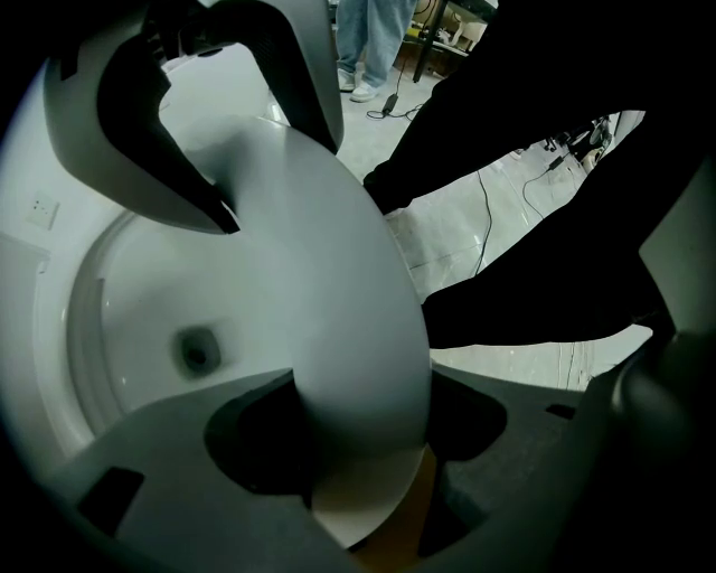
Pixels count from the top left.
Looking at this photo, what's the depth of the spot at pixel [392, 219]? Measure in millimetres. 556 millimetres
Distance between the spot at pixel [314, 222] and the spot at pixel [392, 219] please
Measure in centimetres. 53.6 centimetres
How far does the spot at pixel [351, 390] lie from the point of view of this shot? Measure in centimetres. 6.5 centimetres
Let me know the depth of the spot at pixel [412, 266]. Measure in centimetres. 55.5 centimetres
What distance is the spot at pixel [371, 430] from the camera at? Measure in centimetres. 6.3 centimetres
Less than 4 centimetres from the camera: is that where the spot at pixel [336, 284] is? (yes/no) no
